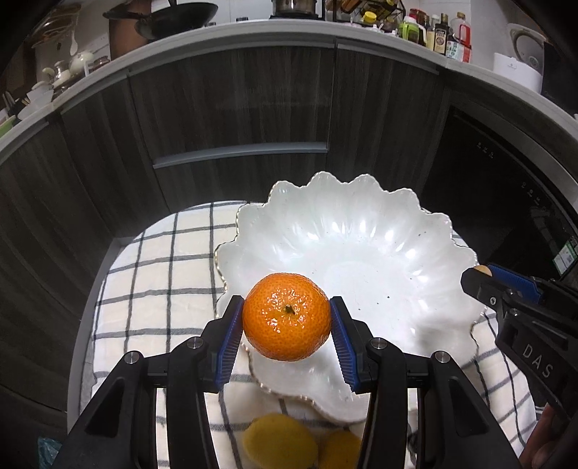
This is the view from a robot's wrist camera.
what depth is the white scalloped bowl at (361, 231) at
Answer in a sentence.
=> Judging by eye, the white scalloped bowl at (361, 231) is 30 centimetres from the camera.
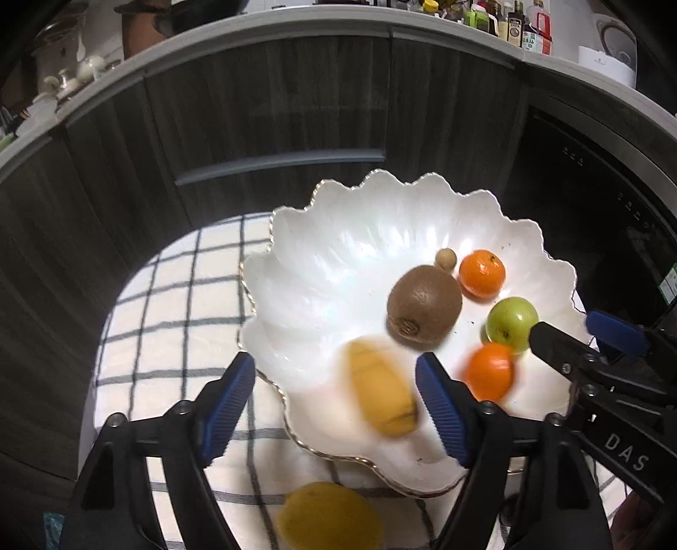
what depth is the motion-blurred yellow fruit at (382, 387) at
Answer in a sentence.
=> Judging by eye, the motion-blurred yellow fruit at (382, 387) is 15 centimetres from the camera.
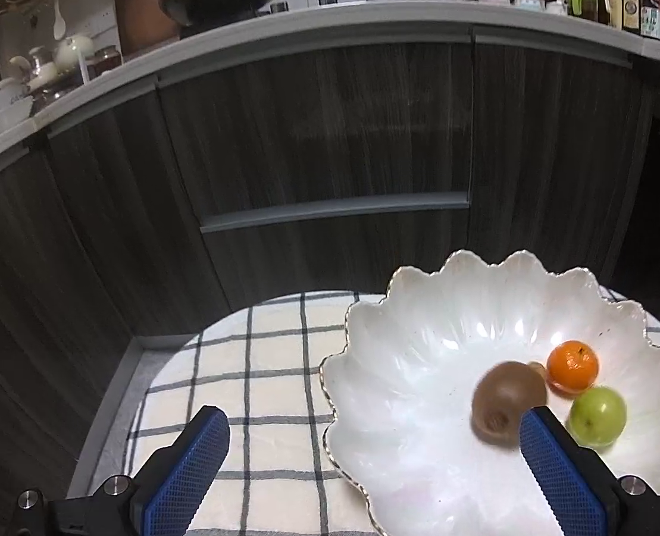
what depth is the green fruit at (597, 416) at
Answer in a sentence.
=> Judging by eye, the green fruit at (597, 416) is 19 centimetres from the camera.
